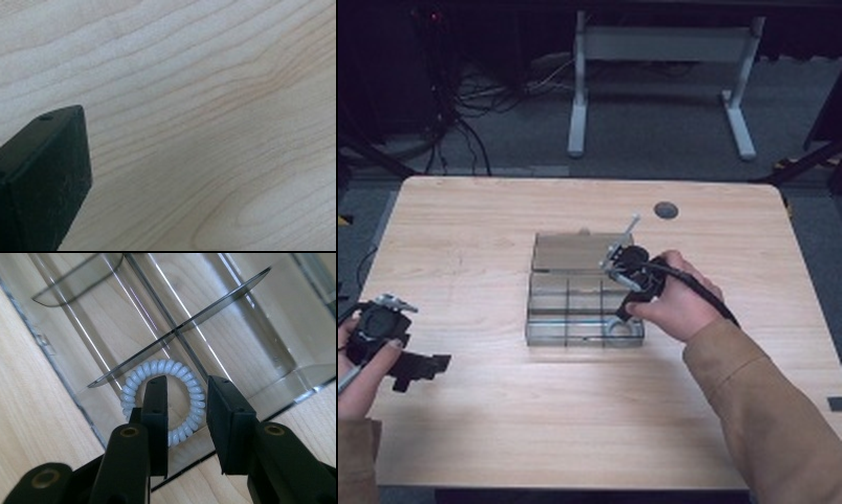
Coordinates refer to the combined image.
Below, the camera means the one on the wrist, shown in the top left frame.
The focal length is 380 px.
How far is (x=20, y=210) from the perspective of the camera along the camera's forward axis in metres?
0.073

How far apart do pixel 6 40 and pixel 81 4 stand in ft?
0.120

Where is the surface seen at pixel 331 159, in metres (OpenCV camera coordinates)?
(0.076, 0.016, 0.166)

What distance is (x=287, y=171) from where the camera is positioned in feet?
0.542

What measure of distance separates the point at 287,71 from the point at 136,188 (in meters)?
0.088

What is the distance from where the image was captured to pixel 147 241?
159 millimetres

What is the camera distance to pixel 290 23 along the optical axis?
17.7 cm

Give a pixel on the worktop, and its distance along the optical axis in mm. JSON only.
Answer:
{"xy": [185, 40], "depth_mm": 174}

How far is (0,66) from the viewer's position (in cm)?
17.0

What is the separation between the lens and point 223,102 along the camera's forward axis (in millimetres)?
170

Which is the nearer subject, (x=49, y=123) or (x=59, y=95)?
(x=49, y=123)

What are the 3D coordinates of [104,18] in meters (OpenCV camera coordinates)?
(-0.028, -0.049, 0.175)

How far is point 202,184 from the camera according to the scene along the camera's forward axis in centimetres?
16.4

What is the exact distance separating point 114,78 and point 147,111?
21 mm

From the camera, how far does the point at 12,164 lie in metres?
0.078

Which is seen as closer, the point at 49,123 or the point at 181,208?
the point at 49,123

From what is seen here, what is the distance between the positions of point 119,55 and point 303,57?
8.7 cm
